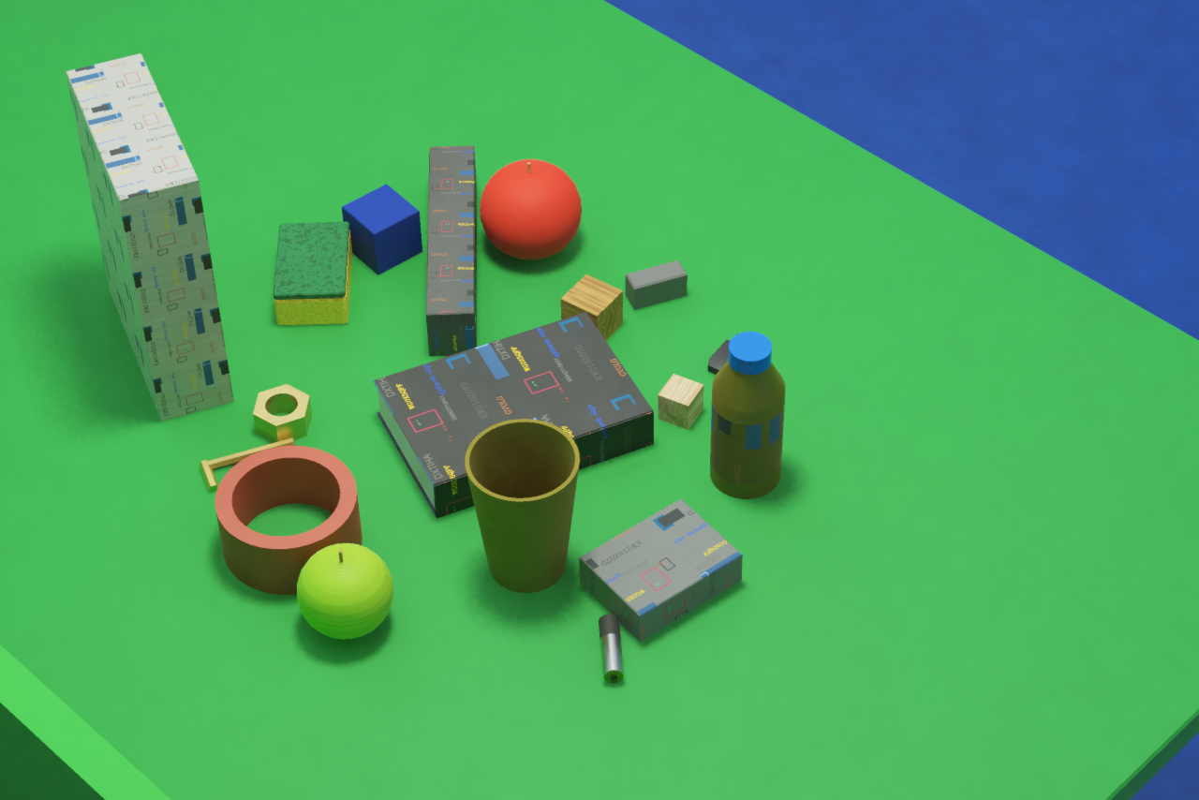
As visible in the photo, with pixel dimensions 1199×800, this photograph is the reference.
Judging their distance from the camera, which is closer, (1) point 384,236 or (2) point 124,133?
(2) point 124,133

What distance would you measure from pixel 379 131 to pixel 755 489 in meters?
0.522

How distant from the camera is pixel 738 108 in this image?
7.045 ft

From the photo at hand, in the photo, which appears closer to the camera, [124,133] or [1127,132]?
[124,133]

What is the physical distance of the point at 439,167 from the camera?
2.026m

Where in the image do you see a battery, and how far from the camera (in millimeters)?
(611, 648), 1706 millimeters

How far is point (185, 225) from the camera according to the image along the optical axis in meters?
1.770

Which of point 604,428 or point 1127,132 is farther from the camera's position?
point 1127,132

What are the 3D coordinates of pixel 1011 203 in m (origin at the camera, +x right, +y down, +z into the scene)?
(0.517, -0.247, 3.164)

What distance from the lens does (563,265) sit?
6.582 ft

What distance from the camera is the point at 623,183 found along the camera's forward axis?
2.078m

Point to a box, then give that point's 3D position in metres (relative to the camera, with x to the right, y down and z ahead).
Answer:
[660,570], at (0.042, 0.117, 1.737)

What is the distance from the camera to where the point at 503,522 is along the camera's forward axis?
1700 millimetres

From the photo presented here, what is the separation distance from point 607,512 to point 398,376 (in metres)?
0.191

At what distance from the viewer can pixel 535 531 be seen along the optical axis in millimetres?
1707

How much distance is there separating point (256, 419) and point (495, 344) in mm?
186

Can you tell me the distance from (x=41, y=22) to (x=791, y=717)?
1.008 meters

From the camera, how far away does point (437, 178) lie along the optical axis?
6.613 ft

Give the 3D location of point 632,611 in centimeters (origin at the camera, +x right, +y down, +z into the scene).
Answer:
(2.3, 14.4, 171.4)
